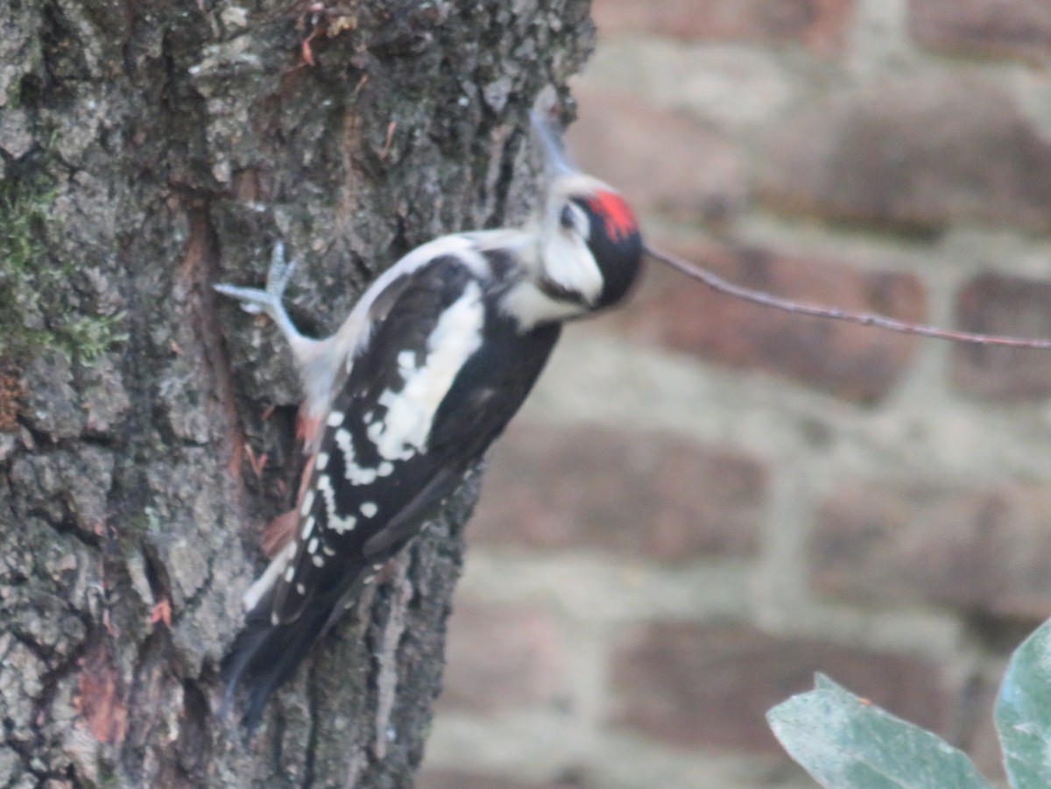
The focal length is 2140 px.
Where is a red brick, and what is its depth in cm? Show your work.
Position in the image: (748, 683)
Endpoints: (613, 683), (941, 683)
Apparent size = 941 - 613 = 328 px
Physical size: about 21.0 cm
Depth = focal length * physical size / apparent size = 2140 * 21.0 / 328 = 137.0 cm
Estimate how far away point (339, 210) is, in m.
1.05
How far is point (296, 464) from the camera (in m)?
1.10
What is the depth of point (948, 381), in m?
1.31
